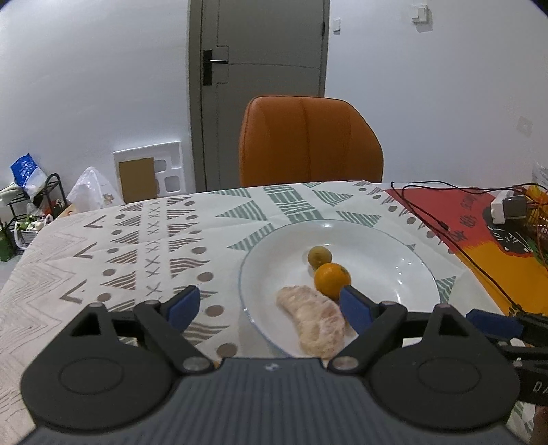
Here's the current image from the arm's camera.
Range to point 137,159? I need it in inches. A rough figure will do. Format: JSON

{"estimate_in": 56}

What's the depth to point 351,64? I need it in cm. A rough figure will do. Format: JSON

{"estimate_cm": 119}

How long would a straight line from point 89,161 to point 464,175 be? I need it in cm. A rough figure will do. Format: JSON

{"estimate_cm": 202}

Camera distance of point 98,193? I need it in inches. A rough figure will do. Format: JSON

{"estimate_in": 49}

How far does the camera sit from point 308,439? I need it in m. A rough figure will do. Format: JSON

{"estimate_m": 0.04}

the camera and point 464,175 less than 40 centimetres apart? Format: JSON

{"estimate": false}

